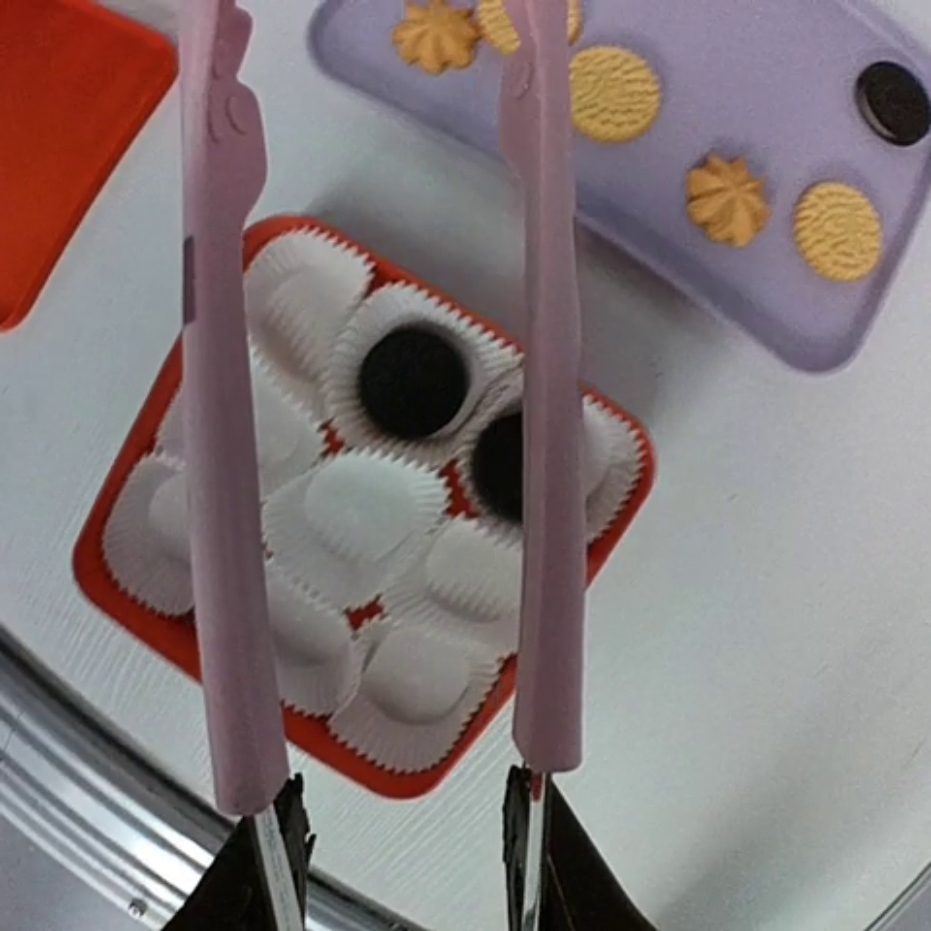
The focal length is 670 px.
To be centred horizontally in the shot, must the lavender rectangular tray near (759, 76) move to the right or to the left?

Left.

Does the gripper have to shift right to be in line with the orange box near (35, 96), which stays put? True or false?

False.

If you use the black round sandwich cookie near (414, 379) as a reference, is the orange box near (35, 96) on the left or the right in the photo?

Left.

